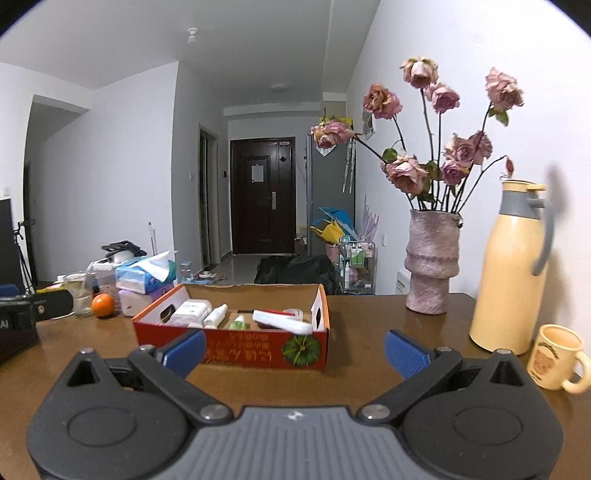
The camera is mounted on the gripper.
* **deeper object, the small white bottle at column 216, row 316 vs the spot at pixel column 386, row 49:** spot at pixel column 386, row 49
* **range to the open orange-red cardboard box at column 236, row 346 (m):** 0.40
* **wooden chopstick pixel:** No wooden chopstick visible.
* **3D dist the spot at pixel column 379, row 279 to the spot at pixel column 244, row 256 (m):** 3.24
